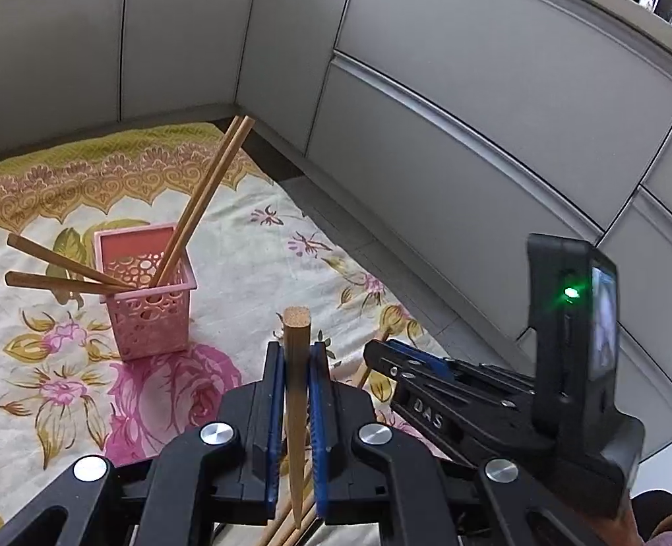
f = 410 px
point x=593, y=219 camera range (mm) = 608
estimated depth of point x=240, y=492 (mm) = 66
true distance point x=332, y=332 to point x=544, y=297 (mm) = 300
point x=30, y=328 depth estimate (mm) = 317
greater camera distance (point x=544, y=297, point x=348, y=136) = point x=348, y=136
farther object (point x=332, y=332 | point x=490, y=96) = point x=490, y=96
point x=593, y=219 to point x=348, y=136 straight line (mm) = 606
